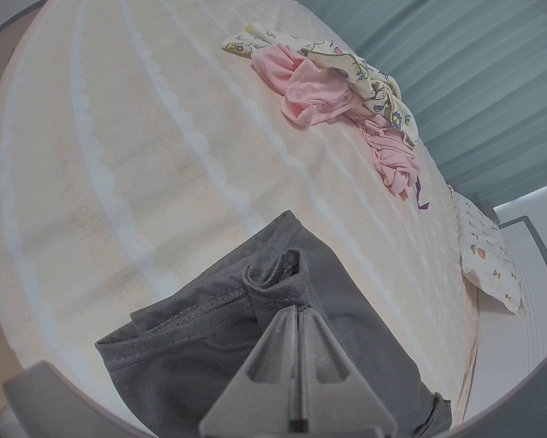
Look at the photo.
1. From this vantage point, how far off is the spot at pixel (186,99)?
Its depth is about 150 mm.
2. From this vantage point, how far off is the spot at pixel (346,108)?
Its depth is about 253 mm.
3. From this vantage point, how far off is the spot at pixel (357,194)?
Its depth is about 231 mm.
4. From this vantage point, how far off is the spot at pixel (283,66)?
Its depth is about 205 mm.
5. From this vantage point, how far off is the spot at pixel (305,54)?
Its depth is about 201 mm.
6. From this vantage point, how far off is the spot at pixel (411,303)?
Its depth is about 222 mm.
